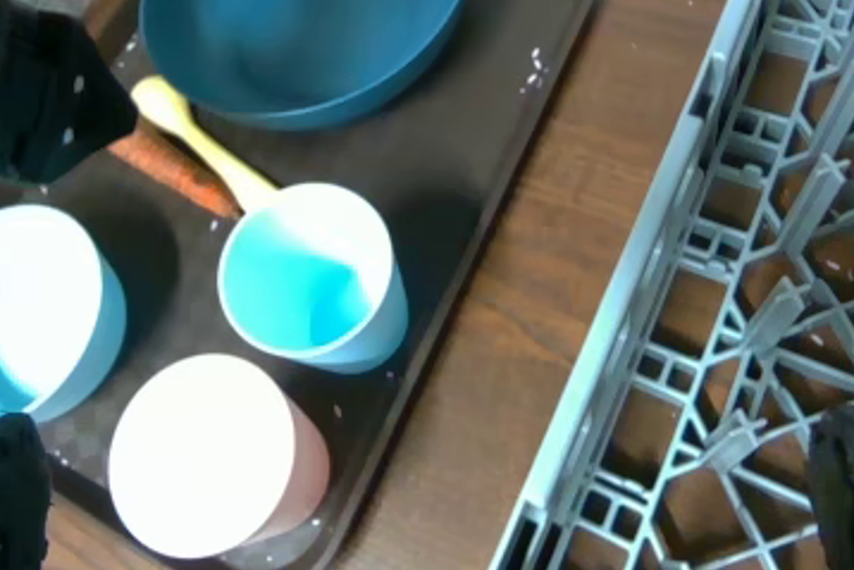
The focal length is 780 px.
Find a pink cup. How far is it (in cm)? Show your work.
Location: (220, 456)
Endpoints: (182, 360), (242, 541)
Span in pixels = sqrt((242 - 182)**2 + (541 - 360)**2) = 191 px
Physical span ~ 7.6 cm
Depth = focal length * physical span / span in pixels = 780 * 7.6 / 191 = 31.0 cm
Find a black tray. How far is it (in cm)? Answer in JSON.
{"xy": [428, 158], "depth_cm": 43.5}
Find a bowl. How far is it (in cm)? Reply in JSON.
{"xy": [15, 313], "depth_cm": 44.7}
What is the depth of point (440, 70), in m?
0.459
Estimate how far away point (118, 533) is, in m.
0.380
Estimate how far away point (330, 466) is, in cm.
37.3
